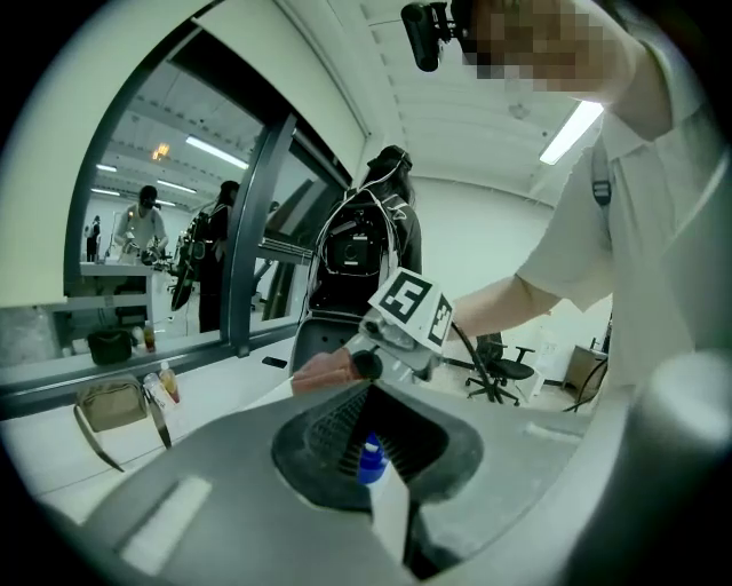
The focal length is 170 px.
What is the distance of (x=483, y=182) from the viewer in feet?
6.319

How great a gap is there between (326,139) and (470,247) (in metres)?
2.097

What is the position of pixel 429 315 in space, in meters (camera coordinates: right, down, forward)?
(0.058, 0.021, 0.159)

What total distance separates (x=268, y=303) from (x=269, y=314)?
0.091 metres

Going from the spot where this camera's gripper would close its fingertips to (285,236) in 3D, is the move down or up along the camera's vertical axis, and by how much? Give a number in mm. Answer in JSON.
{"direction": "up", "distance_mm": 449}

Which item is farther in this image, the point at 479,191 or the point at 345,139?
the point at 479,191

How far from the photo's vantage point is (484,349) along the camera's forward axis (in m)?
1.569

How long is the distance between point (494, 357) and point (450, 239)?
1.592m

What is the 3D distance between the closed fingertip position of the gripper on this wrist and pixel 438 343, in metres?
0.096

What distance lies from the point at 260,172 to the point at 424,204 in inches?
86.00

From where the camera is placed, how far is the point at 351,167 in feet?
4.670

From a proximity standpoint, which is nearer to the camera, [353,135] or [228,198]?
[228,198]

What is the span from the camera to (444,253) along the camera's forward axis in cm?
224.3

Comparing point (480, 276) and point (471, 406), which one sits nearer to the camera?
point (471, 406)

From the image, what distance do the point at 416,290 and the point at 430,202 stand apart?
2611 millimetres

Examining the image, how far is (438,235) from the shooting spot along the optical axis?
2.260 metres

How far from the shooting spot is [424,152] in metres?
1.939

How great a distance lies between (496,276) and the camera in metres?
1.999

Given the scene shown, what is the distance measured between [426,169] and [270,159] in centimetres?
223.4

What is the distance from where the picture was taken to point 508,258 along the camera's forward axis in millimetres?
1933

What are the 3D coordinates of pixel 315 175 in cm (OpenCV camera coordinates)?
(-41.8, -92.4, 117.0)

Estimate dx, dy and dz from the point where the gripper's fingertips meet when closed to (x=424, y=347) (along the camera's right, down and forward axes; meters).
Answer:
(0.051, 0.003, 0.061)

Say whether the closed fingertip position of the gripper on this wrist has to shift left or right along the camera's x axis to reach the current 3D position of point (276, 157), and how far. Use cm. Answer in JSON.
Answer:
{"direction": "left", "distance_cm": 54.8}

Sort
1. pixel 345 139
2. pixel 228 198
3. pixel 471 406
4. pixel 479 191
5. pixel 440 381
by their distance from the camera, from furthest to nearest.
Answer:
pixel 479 191 > pixel 440 381 > pixel 345 139 > pixel 228 198 > pixel 471 406

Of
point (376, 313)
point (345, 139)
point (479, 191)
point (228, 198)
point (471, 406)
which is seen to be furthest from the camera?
point (479, 191)

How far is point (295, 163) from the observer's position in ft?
3.164

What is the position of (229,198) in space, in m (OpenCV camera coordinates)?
(-0.830, -0.566, 0.788)
